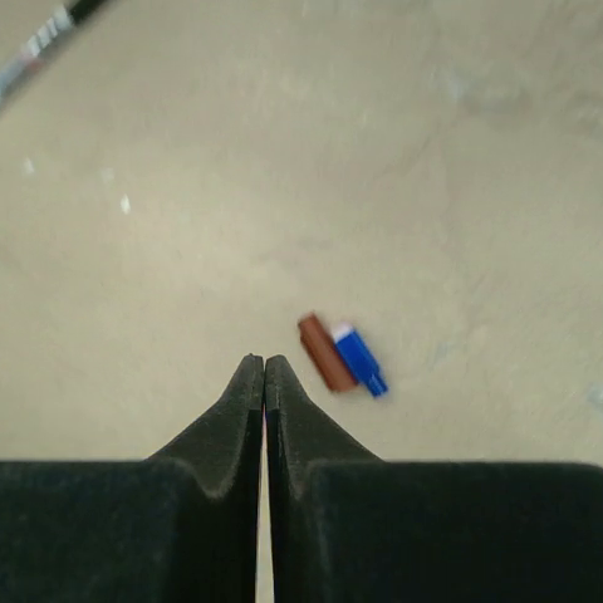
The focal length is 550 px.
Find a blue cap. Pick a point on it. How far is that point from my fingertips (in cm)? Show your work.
Where the fingertips would meet: at (264, 366), depth ~ 15.0 cm
Blue cap: at (361, 363), depth ~ 26.1 cm
Ahead = object depth - fingertip depth = 26.1 - 15.0 = 11.1 cm
Right of the fingertips ~ 4.5 cm
Down from the fingertips ~ 1.0 cm
Total distance = sqrt(ahead**2 + right**2 + down**2) = sqrt(11.1**2 + 4.5**2 + 1.0**2) = 12.0 cm
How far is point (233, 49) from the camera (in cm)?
29.6
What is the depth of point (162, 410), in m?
0.295
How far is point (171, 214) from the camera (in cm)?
30.0
